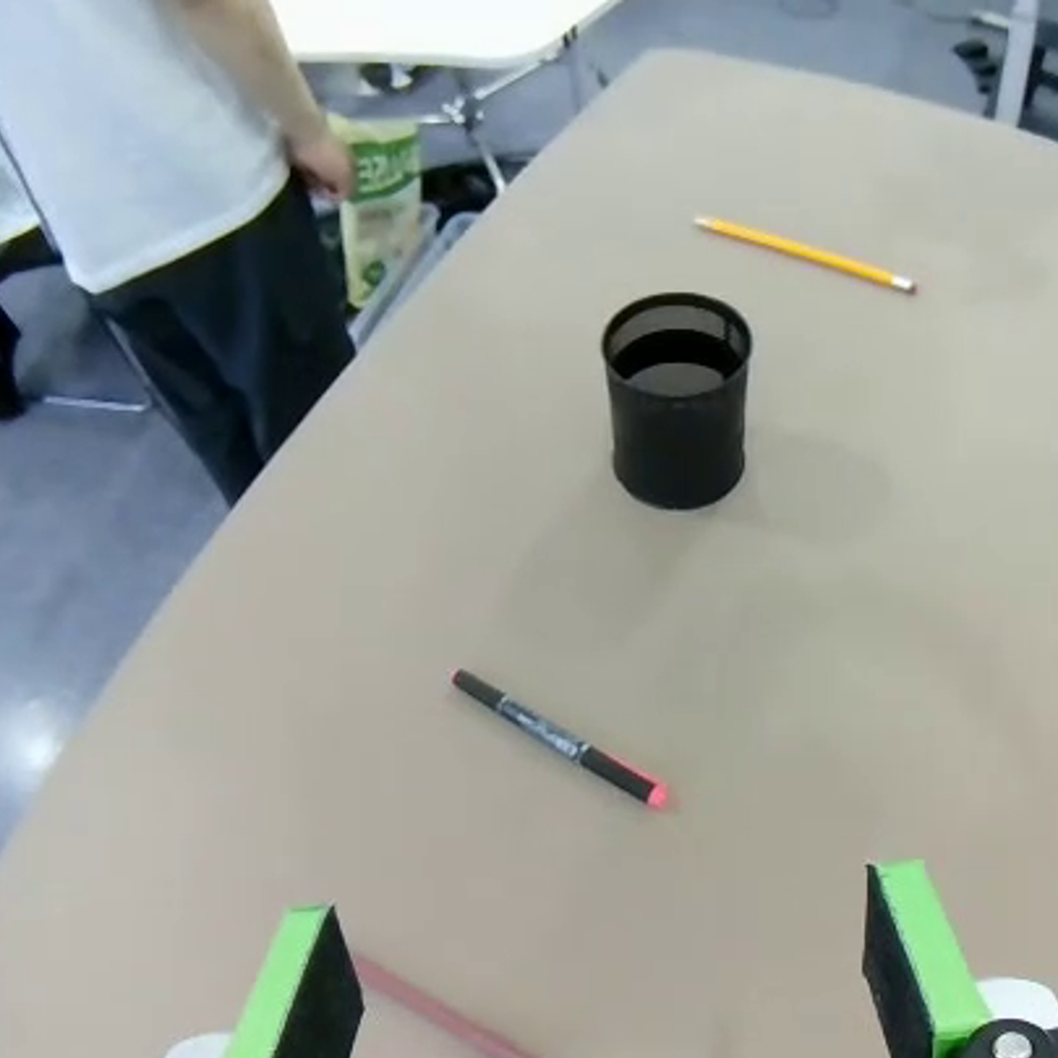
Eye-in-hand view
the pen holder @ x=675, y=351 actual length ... 126 millimeters
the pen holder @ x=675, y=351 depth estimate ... 540 millimeters
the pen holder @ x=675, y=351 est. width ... 71 millimeters
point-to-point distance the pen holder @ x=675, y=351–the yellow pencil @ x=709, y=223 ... 217 millimeters
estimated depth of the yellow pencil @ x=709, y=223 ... 685 millimeters
